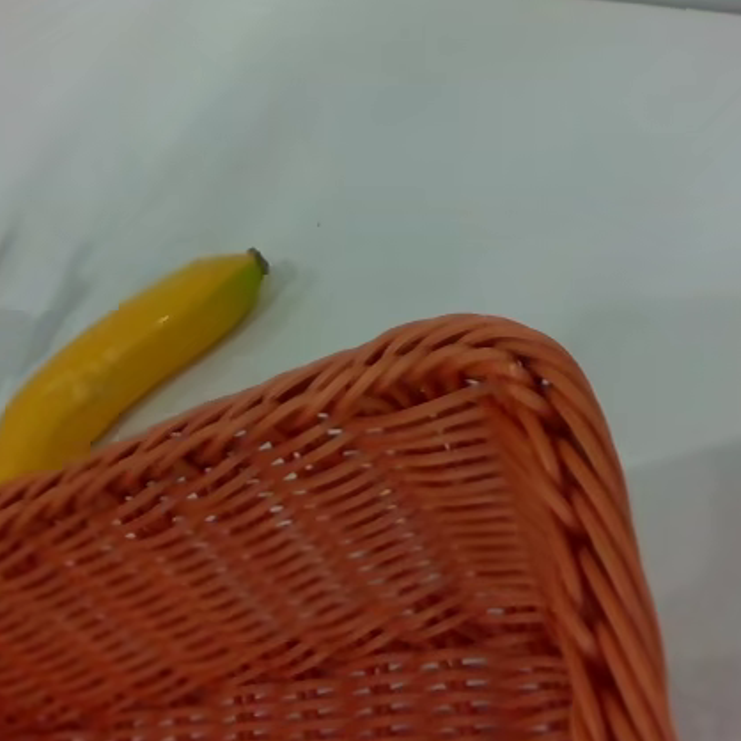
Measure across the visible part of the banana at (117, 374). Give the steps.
Real size ≈ 3.9 cm
Edge pixels: (82, 333), (138, 399)
Apparent size = sqrt((138 - 82)^2 + (399 - 333)^2) = 87 px
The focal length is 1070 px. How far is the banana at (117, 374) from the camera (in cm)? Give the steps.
Distance from the camera = focal length * real size / apparent size = 1070 * 3.9 / 87 = 48.0 cm
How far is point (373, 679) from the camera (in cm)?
35.0
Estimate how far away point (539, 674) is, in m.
0.324
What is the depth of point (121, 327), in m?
0.485
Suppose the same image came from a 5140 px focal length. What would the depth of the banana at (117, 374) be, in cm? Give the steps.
Distance from the camera = focal length * real size / apparent size = 5140 * 3.9 / 87 = 230.4 cm
